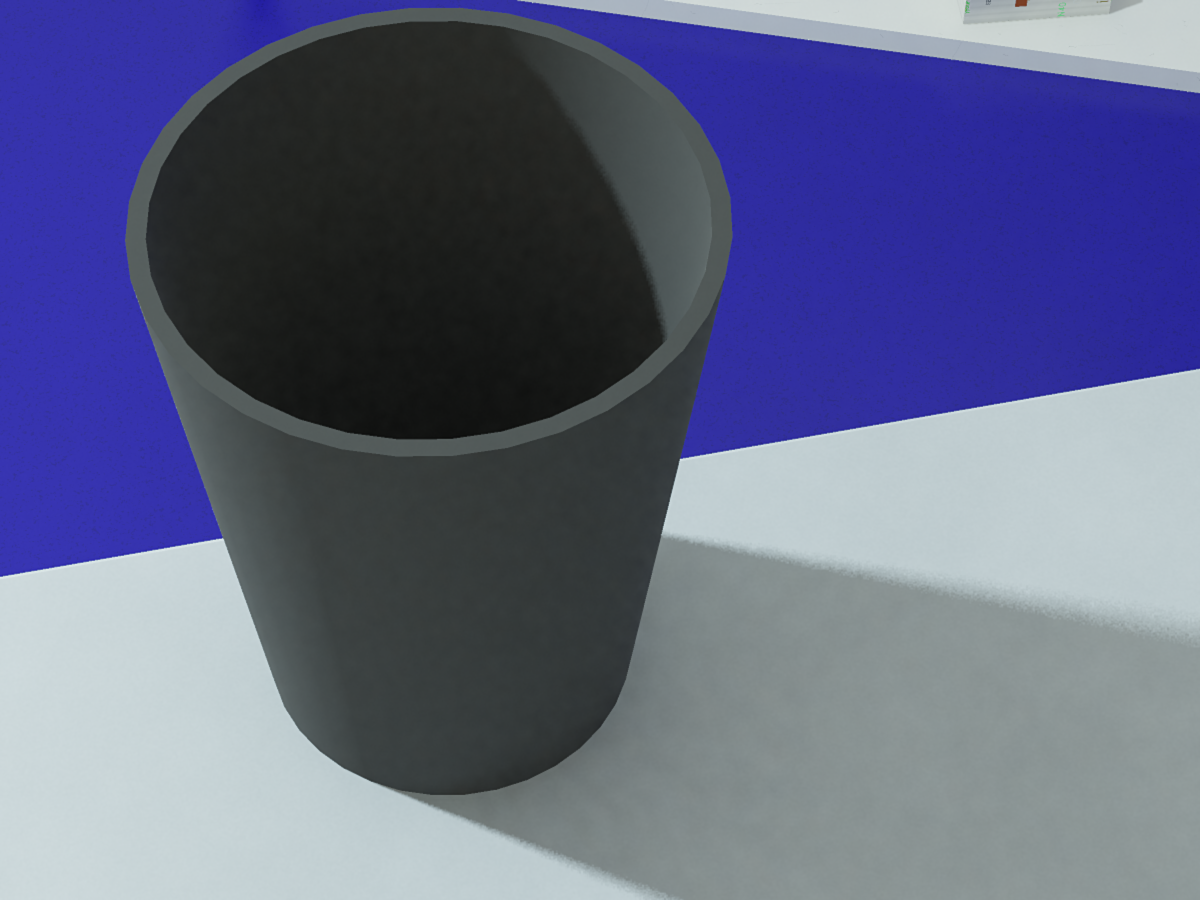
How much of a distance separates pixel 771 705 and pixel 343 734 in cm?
7.5

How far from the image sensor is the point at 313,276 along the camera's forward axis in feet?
1.739

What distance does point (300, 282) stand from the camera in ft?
1.734

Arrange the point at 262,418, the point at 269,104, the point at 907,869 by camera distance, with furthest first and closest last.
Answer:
1. the point at 907,869
2. the point at 269,104
3. the point at 262,418

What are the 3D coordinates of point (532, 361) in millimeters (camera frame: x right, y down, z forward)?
(-11, -15, 549)

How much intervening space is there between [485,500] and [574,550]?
0.090 feet

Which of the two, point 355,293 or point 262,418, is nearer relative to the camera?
point 262,418

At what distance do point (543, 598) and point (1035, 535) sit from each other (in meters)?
0.122

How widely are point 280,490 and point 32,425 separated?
1.100 metres

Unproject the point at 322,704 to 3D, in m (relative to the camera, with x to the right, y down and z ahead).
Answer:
(-0.045, 0.042, 0.528)

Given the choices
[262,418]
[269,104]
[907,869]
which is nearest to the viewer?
[262,418]

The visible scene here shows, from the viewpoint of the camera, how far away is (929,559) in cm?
57.4

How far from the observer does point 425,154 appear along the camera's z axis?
0.521 meters

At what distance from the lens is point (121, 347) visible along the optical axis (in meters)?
1.575

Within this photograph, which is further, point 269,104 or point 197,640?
point 197,640

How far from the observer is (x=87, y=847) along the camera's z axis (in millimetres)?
536

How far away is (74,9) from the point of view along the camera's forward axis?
1.721 metres

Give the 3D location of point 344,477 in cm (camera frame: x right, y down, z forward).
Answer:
(-3.6, 0.4, 45.6)

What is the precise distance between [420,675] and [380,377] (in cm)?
6.8

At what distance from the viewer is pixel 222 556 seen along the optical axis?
1.881 feet

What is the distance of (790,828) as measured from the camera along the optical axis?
0.539 m

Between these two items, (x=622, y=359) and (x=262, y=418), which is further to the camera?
(x=622, y=359)

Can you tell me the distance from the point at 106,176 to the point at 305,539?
1.196 meters
